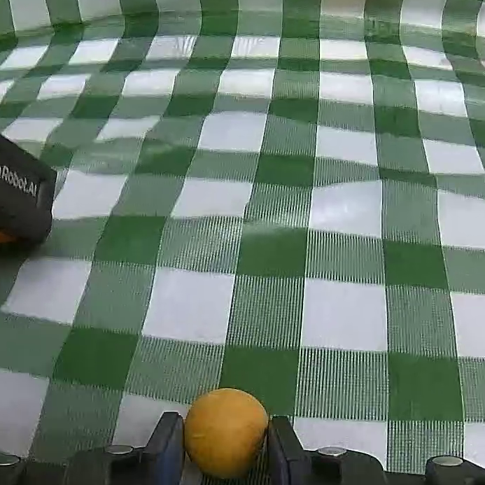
From the image, the width of the small brownish-yellow fruit at (225, 424) is estimated at 2.1 centimeters.
Between the green-and-white checked cloth and the small brownish-yellow fruit at (225, 424), the nearer to the camera turns out to be the small brownish-yellow fruit.
